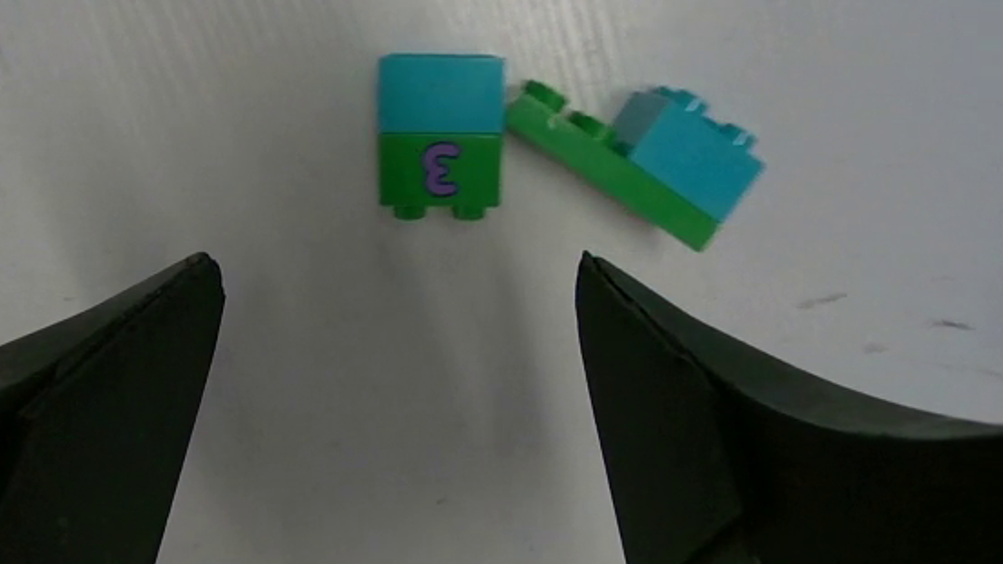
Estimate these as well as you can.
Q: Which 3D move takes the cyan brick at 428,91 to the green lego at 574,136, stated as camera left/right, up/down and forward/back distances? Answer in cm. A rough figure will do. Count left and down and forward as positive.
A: (-4, +1, +1)
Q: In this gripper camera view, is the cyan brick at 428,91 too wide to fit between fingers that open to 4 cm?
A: No
